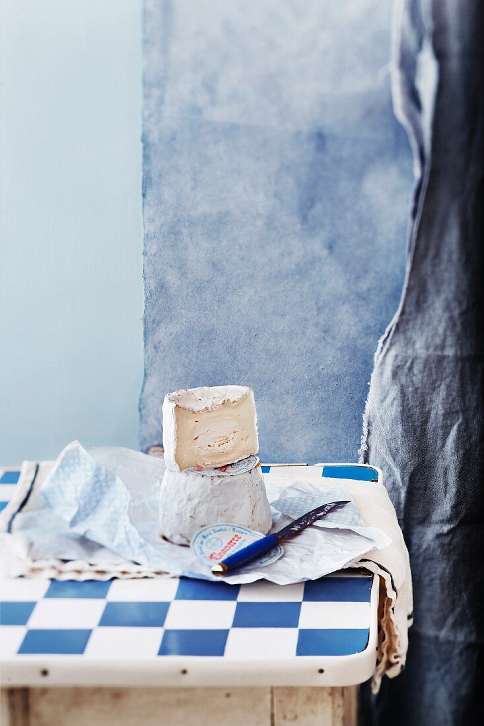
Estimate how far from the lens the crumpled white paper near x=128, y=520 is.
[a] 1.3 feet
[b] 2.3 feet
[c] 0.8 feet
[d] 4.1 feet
d

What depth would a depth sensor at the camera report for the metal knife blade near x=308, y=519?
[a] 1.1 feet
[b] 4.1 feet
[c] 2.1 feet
b

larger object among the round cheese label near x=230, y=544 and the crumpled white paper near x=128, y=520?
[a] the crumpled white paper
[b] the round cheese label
a

